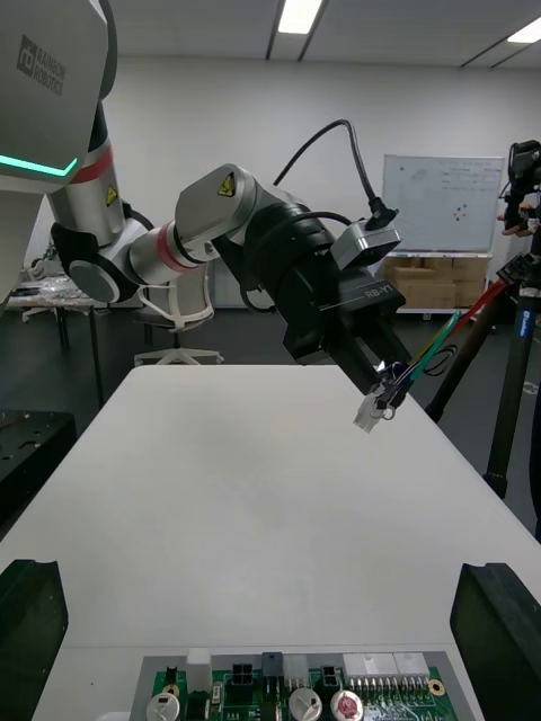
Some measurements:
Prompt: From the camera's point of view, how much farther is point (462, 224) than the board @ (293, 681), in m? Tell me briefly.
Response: Around 4.25 meters, I think.

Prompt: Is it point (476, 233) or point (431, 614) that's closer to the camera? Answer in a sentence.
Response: That's point (431, 614).

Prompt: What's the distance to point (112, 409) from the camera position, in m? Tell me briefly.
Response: About 0.98 meters.

